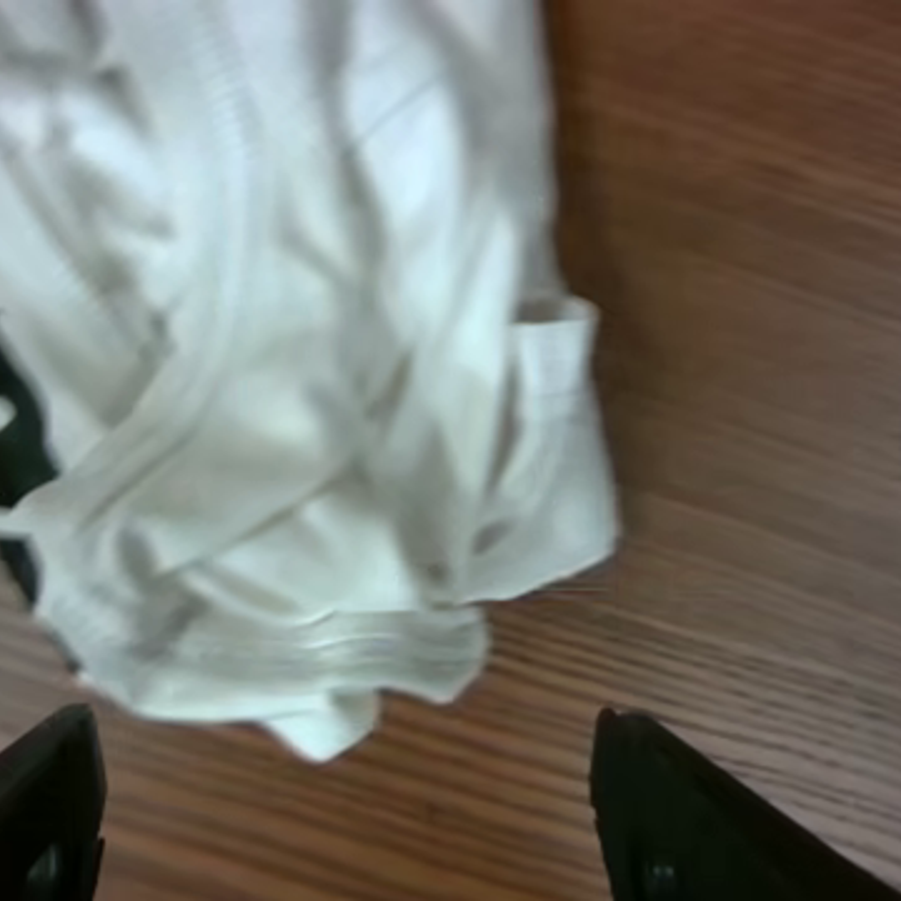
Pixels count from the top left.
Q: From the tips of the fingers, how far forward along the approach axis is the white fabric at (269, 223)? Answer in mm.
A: Roughly 100 millimeters ahead of the tips.
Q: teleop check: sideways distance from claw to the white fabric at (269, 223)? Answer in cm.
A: Probably 2.1 centimeters to the left.
